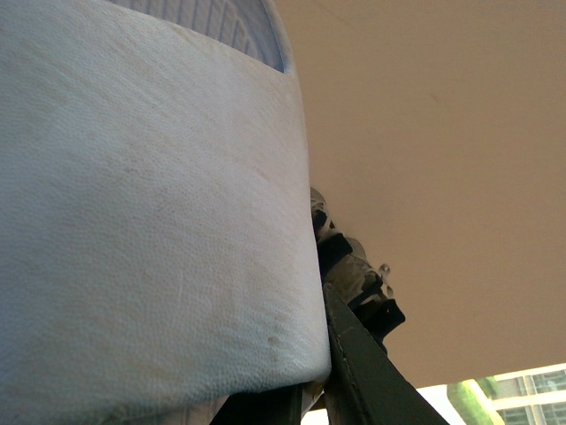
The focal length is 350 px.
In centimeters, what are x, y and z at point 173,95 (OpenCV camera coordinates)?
(-2.1, -2.3, 6.6)

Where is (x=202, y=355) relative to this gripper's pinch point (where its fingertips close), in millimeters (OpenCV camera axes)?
(-22, 1, -41)

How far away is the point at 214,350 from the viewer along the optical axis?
6.1 centimetres

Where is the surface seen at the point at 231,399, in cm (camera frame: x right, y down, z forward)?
(-0.9, 3.0, 5.8)

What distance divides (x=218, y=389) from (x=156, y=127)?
0.05 meters

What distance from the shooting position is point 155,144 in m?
0.06

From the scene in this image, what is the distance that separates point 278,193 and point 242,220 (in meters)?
0.01

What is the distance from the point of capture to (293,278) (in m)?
0.07

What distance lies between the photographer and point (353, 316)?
0.08m

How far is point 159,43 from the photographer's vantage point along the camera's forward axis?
6.7 cm

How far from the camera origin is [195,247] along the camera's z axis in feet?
0.20

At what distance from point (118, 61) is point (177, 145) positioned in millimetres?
19

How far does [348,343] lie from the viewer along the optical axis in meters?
0.07

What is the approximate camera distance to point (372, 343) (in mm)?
74

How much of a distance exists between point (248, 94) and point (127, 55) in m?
0.03

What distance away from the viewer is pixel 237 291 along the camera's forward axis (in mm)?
64

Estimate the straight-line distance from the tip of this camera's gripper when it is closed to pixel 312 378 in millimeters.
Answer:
33

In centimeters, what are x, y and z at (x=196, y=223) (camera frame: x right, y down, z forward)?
(-1.5, 0.1, 6.2)
